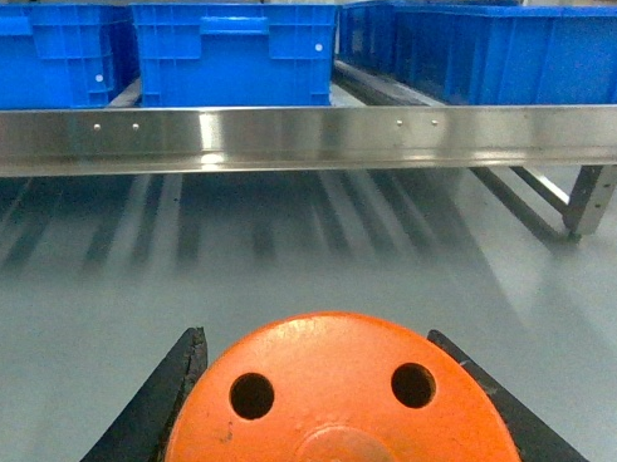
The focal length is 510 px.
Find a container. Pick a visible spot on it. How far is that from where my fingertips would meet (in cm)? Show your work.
Where the fingertips would meet: pixel (303, 351), depth ≈ 10.1 cm
Container: pixel (207, 55), depth ≈ 78.5 cm
Forward = object depth - fingertip depth = 78.5 - 10.1 = 68.4 cm
Right of the fingertips ≈ -8.8 cm
Down from the fingertips ≈ -30.8 cm
Straight-line distance = √(forward² + right² + down²) = √(68.4² + (-8.8)² + (-30.8)²) = 75.5 cm
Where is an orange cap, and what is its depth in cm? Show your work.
Position in the image: (333, 419)
Edges: (177, 419), (500, 419)
Span in pixels = 500 - 177 = 323 px
Actual span ≈ 4.4 cm
Distance from the camera = focal length × actual span / span in pixels = 510 × 4.4 / 323 = 6.9 cm
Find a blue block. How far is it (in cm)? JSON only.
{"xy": [468, 55], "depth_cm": 86.9}
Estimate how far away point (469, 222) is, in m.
1.196
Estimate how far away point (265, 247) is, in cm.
110.4
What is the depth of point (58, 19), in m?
0.766
